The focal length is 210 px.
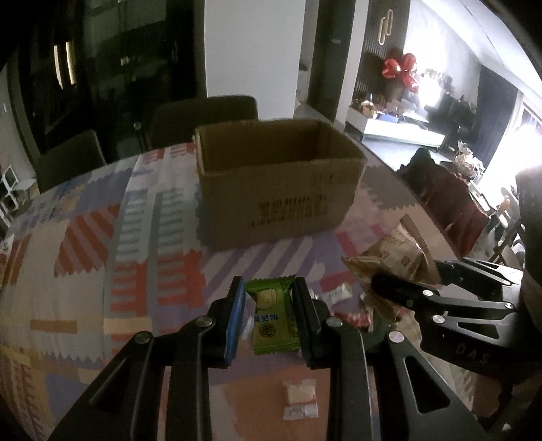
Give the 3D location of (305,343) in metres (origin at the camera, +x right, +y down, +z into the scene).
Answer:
(0.015, 0.046, 0.076)

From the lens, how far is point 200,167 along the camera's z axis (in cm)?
22.2

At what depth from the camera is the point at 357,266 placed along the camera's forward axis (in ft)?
0.47

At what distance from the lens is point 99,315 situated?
9.27 inches

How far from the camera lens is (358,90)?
192.8cm

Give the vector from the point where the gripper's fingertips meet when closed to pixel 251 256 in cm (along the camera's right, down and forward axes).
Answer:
(-2.6, 0.6, 20.0)

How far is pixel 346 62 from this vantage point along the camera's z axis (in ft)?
6.02

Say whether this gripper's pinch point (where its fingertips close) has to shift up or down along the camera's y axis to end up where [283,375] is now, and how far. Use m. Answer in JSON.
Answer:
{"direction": "down", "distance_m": 0.150}

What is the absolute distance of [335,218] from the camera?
35.0 cm

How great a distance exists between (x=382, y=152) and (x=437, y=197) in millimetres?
1975

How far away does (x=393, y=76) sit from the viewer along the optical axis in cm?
165.2

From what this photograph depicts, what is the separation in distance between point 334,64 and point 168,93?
2504 millimetres

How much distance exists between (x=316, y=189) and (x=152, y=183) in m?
0.39

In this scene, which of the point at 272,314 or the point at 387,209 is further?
the point at 387,209

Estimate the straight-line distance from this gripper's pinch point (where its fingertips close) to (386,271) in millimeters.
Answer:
86

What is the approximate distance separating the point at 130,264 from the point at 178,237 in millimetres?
102

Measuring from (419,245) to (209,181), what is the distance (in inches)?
8.61

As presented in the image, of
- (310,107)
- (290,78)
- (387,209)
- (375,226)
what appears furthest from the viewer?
(310,107)

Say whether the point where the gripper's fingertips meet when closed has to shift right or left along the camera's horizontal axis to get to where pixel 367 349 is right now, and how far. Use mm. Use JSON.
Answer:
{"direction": "right", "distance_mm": 39}

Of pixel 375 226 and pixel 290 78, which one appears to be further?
pixel 290 78

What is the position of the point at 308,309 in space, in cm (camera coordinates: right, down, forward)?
(1.8, 3.6, 8.9)

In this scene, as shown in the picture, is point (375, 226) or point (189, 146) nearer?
point (375, 226)

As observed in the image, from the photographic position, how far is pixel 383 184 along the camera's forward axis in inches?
18.99

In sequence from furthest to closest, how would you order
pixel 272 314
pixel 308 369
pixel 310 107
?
pixel 310 107 → pixel 308 369 → pixel 272 314

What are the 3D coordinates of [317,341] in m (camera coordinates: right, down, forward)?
(0.019, 0.043, 0.072)

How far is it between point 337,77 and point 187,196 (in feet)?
9.85

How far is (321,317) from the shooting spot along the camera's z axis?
0.09 m
